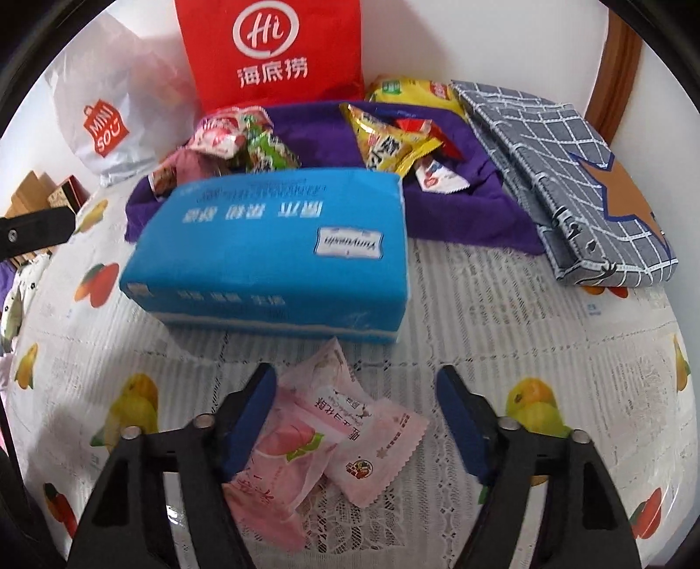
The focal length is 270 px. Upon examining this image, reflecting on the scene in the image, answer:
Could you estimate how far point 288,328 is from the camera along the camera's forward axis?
13.4 centimetres

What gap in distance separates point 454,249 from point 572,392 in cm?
13.2

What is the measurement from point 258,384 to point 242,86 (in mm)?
368

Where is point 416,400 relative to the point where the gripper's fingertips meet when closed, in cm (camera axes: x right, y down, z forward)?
(3.0, 1.7, 0.1)

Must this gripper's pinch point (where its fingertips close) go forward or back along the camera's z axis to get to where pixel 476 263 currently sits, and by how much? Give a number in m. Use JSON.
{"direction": "forward", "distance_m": 0.048}

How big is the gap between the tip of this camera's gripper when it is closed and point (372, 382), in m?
0.013

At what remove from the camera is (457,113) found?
0.282 meters

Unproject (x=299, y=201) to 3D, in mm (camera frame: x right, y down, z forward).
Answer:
(-27, -46, 121)

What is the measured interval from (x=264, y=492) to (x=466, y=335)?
134 millimetres

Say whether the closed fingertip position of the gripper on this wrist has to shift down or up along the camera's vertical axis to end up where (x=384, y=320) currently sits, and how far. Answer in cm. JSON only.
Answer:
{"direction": "up", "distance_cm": 2.7}

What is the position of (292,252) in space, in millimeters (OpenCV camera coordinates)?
(-26, -19, 107)

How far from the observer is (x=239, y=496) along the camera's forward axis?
8.2 centimetres

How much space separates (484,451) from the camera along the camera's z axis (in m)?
0.062

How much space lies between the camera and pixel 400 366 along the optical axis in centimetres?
14.0

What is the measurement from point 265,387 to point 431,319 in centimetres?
10.2

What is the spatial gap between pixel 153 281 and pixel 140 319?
3.39 inches

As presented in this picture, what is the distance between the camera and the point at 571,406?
11.8 centimetres

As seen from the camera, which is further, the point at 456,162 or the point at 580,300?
the point at 456,162

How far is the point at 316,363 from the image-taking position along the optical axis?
0.419 feet

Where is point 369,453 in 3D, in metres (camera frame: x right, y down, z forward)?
(0.006, 0.070, 0.107)

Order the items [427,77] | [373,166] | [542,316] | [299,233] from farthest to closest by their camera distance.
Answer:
[427,77]
[373,166]
[542,316]
[299,233]

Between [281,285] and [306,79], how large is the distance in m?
0.306

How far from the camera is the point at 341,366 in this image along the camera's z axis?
0.127 meters

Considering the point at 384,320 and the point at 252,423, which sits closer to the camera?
the point at 252,423

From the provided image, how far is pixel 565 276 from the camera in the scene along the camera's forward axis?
0.159 m

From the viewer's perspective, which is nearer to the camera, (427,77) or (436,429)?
(436,429)

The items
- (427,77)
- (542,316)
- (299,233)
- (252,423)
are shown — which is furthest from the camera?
(427,77)
